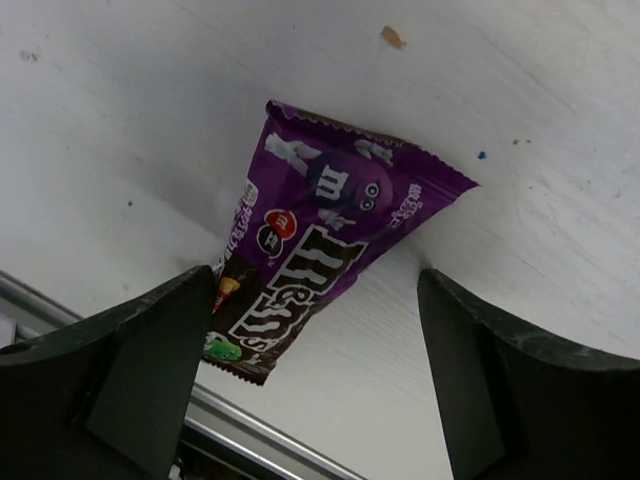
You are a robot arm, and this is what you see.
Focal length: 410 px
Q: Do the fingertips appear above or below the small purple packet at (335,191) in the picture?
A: below
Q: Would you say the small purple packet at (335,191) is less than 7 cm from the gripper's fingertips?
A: yes
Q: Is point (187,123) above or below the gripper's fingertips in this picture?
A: above
